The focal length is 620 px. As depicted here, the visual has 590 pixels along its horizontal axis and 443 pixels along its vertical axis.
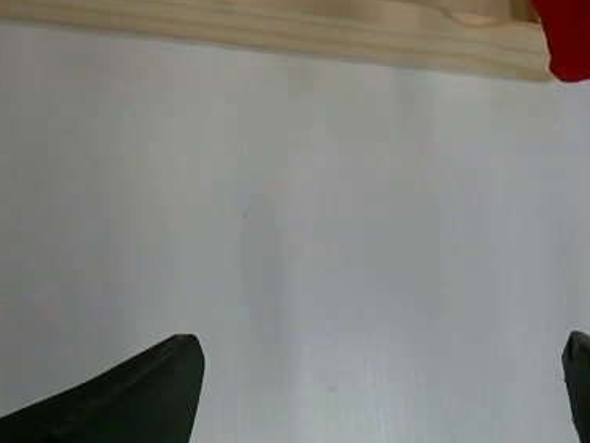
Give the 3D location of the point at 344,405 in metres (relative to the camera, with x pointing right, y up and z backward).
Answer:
(0.030, -0.113, -0.370)

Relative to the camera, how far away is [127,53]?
0.376 metres

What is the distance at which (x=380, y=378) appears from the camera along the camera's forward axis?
1.246ft

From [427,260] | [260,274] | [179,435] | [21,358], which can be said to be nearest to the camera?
[179,435]

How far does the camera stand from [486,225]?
0.425m

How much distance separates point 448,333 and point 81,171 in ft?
0.799

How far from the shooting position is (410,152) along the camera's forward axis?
1.374ft

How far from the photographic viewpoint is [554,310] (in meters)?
0.429

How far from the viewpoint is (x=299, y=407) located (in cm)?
36.2

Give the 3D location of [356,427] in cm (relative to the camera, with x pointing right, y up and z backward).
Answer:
(3.8, -12.7, -36.9)

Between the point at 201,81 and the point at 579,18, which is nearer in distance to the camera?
the point at 579,18

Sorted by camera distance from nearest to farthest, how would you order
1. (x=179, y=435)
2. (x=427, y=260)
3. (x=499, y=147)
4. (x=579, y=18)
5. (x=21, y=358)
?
(x=179, y=435) < (x=579, y=18) < (x=21, y=358) < (x=427, y=260) < (x=499, y=147)

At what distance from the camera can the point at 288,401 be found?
36.1 centimetres

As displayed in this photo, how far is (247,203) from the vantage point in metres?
0.378

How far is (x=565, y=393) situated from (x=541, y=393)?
0.021 m

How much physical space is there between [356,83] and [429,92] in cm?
5.6

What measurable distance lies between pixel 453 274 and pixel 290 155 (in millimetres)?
134

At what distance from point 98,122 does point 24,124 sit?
0.121 feet

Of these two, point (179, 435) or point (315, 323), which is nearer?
point (179, 435)

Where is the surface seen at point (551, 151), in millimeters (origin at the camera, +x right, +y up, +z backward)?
(196, 54, -457)

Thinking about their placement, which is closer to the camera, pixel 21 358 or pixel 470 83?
pixel 21 358

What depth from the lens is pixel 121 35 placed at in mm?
376

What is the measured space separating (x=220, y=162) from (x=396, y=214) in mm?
118
